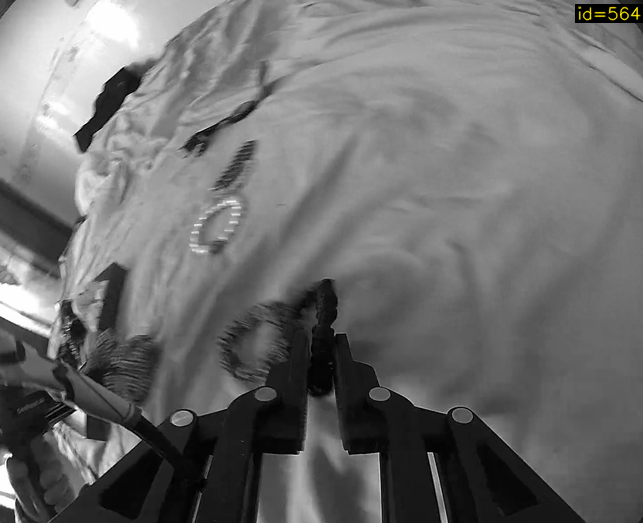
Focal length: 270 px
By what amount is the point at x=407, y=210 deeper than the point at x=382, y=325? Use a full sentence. The distance from the camera to the point at x=407, y=210 exceeds that to the point at x=382, y=325 by 2.0 centimeters.
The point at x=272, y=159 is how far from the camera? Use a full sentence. Relative to the camera, the point at x=272, y=159 sits at a depth of 25.1 centimeters.
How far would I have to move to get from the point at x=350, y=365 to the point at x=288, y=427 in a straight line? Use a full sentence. The distance of the point at x=350, y=365 from the point at x=288, y=427 is about 3.4 centimeters.
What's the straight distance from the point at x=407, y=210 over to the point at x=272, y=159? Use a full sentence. The Euclidean distance from the point at x=407, y=210 to the point at x=272, y=159 measures 16.0 centimeters.
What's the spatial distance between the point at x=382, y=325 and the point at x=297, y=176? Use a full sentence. The vector from the point at x=382, y=325 to the point at x=297, y=176 has a length of 14.2 centimeters.
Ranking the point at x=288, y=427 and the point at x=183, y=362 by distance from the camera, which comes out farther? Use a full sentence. Depth comparison of the point at x=288, y=427 and the point at x=183, y=362: the farther is the point at x=183, y=362.
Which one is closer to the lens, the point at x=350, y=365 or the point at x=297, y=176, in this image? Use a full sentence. Weighing the point at x=350, y=365 against the point at x=297, y=176 for camera distance, the nearer is the point at x=350, y=365.
